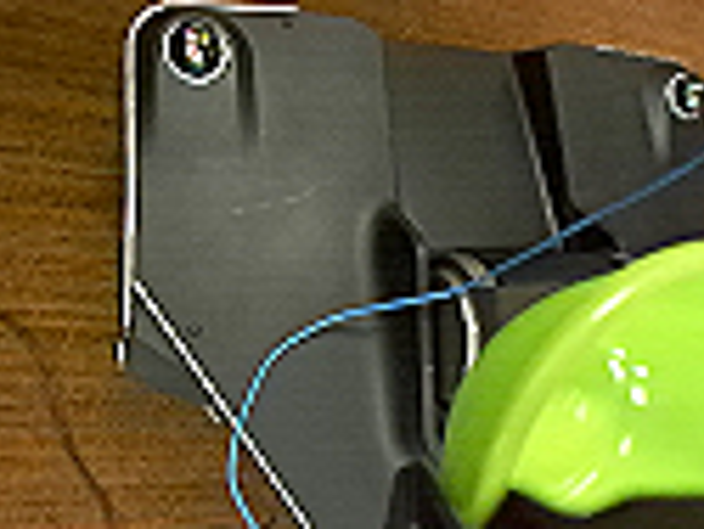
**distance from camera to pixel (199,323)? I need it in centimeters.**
38.9 centimeters from the camera.

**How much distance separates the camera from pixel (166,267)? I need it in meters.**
Close to 0.393 meters.

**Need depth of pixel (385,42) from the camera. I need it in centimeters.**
Roughly 54.1 centimeters.

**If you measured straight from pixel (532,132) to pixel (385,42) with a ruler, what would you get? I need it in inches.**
My estimate is 7.3 inches.

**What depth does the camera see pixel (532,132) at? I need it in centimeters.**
It's about 56.0 centimeters away.

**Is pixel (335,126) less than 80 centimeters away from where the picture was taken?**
Yes

